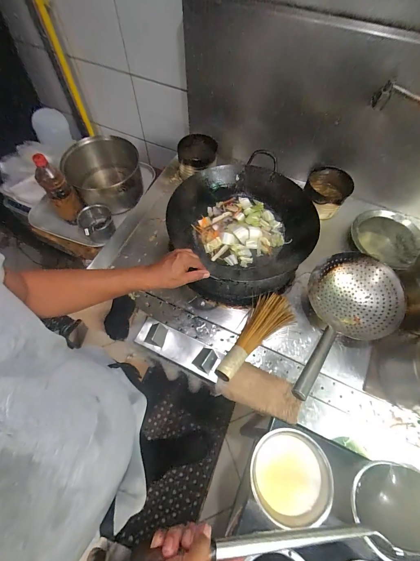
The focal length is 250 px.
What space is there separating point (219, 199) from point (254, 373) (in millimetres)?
568

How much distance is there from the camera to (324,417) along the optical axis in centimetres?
64.7

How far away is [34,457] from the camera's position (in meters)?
0.23

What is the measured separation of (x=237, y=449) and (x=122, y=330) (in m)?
0.95

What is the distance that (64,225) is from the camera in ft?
3.06

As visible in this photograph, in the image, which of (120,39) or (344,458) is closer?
(344,458)

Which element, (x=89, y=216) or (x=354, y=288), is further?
(x=89, y=216)

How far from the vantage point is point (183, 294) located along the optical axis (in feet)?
2.66

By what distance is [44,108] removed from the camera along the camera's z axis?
1.16 metres

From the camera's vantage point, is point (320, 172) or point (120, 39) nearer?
point (320, 172)

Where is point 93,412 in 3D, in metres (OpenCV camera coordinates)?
(-0.147, 0.167, 0.323)

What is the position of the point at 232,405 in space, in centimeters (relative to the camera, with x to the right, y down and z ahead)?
(11.4, 62.5, 127.7)

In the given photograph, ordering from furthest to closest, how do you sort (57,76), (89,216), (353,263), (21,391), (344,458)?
(57,76), (89,216), (353,263), (344,458), (21,391)

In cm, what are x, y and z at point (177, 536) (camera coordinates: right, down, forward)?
(-4.4, 33.9, 33.8)

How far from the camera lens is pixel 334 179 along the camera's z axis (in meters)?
0.92

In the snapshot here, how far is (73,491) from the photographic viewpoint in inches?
11.14

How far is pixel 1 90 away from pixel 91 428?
55.93 inches

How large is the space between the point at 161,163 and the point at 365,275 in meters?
1.17

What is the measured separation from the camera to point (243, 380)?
2.195 ft

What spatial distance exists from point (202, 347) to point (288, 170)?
89.7 centimetres

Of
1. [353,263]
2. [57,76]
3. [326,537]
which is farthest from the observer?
[57,76]

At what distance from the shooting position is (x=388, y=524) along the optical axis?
1.523ft

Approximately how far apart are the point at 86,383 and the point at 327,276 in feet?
2.30
